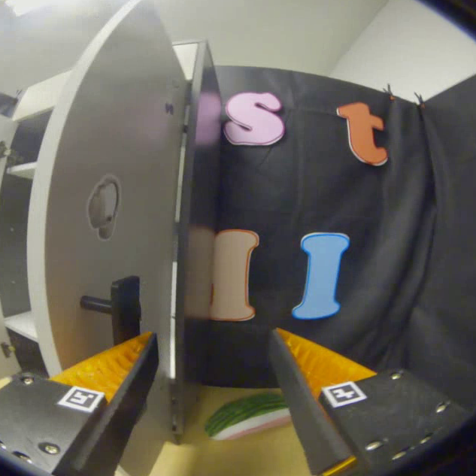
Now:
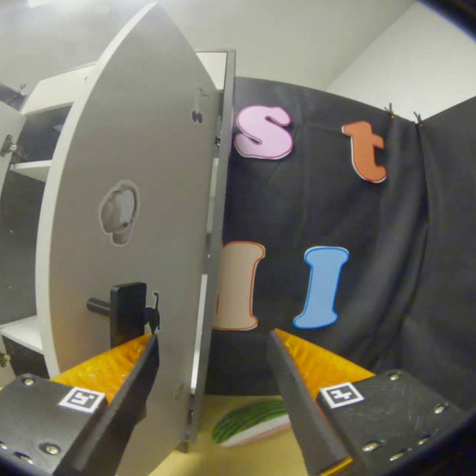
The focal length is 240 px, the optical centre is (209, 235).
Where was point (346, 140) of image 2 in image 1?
[342, 122]
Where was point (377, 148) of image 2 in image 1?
[376, 130]
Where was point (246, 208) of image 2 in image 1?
[238, 196]
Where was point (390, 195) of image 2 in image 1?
[393, 178]
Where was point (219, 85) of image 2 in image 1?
[188, 75]
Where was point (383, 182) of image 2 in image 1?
[384, 164]
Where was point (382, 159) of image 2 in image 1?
[382, 140]
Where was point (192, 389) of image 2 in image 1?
[171, 378]
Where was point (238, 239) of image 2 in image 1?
[231, 227]
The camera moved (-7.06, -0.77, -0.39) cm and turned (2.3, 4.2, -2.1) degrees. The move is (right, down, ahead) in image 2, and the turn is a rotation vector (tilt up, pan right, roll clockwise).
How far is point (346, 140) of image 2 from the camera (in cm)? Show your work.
In image 1: (342, 122)
Lens distortion: too large to triangulate
Depth ~ 69.2 cm
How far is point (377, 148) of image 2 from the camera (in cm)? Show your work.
In image 1: (376, 130)
Lens distortion: too large to triangulate
Depth ~ 68.6 cm
